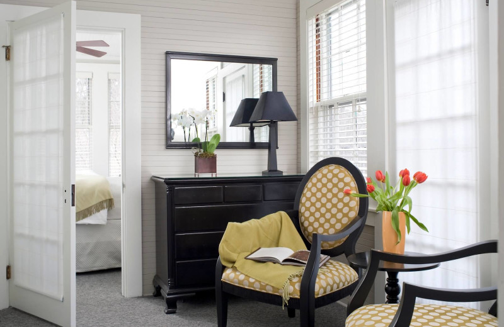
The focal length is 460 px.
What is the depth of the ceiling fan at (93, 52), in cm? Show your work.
Endpoints: (75, 46), (109, 46)
Real span ≈ 40.3 cm
Span in the image = 109 - 75 = 34 px
Depth = focal length × real span / span in the image = 460 × 40.3 / 34 = 545.2 cm
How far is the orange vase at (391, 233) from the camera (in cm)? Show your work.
Endpoints: (399, 212), (399, 253)
Real span ≈ 21.1 cm
Span in the image = 253 - 212 = 41 px
Depth = focal length × real span / span in the image = 460 × 21.1 / 41 = 236.7 cm
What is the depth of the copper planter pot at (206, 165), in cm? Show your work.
Endpoints: (194, 165), (216, 165)
Real span ≈ 17.5 cm
Span in the image = 216 - 194 = 22 px
Depth = focal length × real span / span in the image = 460 × 17.5 / 22 = 365.9 cm
